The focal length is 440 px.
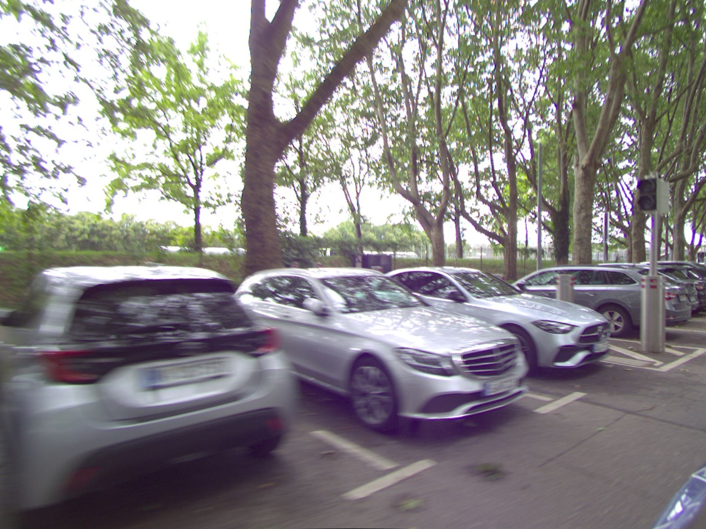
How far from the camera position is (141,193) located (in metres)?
28.4

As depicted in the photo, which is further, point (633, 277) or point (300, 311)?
point (633, 277)

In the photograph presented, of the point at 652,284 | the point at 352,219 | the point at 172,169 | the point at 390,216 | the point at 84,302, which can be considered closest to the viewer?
the point at 84,302

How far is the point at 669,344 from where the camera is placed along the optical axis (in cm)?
761

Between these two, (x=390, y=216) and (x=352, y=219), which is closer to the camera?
(x=352, y=219)

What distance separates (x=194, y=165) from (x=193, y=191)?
1.66 metres

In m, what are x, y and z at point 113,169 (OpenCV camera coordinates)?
(-13.86, -5.32, 25.30)

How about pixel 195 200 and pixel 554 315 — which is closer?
pixel 554 315

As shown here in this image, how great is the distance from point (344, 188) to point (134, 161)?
13.8 metres

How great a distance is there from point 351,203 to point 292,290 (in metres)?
29.7

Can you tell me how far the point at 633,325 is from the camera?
8.95 m

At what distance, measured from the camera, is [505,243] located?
2733cm

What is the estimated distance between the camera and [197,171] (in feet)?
85.6

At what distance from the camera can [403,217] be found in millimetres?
47421

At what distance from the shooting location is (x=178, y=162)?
31461mm

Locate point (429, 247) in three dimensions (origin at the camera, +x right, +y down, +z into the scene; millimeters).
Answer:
(4142, -901, 23684)

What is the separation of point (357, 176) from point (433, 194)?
16729 millimetres

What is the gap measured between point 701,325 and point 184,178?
2565cm

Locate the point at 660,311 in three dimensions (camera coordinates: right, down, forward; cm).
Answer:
(518, 76, 738)

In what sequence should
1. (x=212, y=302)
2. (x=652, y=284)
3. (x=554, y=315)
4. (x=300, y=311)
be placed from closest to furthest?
(x=212, y=302) < (x=300, y=311) < (x=554, y=315) < (x=652, y=284)

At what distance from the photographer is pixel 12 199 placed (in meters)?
22.4

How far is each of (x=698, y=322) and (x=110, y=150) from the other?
27.0 meters

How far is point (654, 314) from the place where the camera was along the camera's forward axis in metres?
8.69
